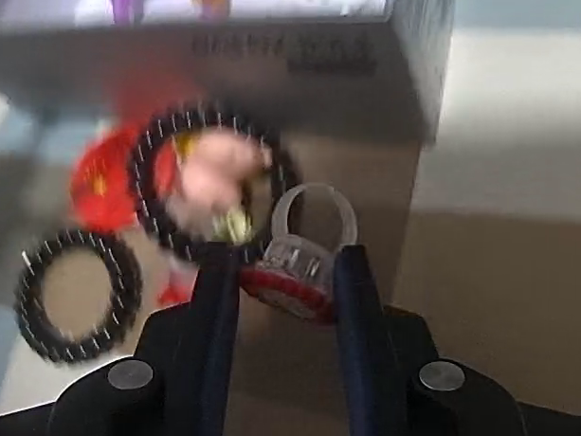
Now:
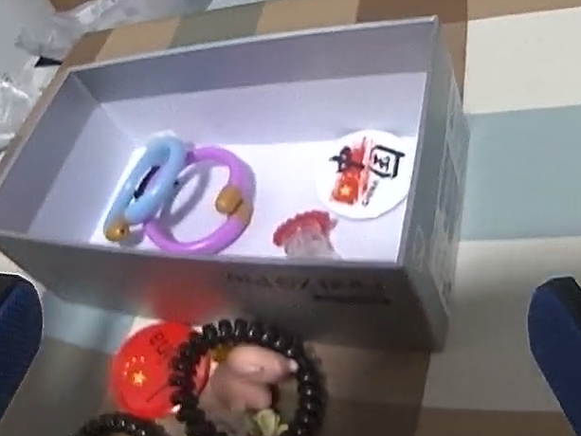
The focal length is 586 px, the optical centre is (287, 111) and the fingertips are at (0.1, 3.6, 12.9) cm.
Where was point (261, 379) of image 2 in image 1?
[231, 173]
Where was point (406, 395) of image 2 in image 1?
[393, 193]
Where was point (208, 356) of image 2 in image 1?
[172, 147]
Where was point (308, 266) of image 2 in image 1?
[283, 23]
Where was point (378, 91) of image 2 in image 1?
out of view
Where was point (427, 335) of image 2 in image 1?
[418, 117]
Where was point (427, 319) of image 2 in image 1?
[418, 95]
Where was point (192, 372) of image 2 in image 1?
[154, 165]
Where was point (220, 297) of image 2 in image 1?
[187, 82]
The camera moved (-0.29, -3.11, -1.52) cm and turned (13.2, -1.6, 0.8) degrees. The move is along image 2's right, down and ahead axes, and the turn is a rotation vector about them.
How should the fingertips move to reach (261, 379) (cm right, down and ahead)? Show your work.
Same point in image 1: (231, 173)
Lens distortion: too large to triangulate
Depth by eye ≈ 17.5 cm
Right of the camera ≈ -0.8 cm
Down from the camera ≈ 8.7 cm
From the fingertips = (right, down, depth) − fingertips = (-0.8, 8.7, 17.5) − (0.1, 3.6, 12.9) = (-0.9, 5.1, 4.6) cm
Would closing now pinch that exact spot? no
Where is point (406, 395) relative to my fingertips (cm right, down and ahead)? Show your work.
Same point in image 1: (393, 193)
Lens distortion: too large to triangulate
Depth by eye ≈ 17.3 cm
Right of the camera ≈ 3.9 cm
Down from the camera ≈ 9.3 cm
From the fingertips = (right, down, depth) − fingertips = (3.9, 9.3, 17.3) − (0.1, 3.6, 12.9) = (3.8, 5.7, 4.4) cm
Would closing now pinch that exact spot? no
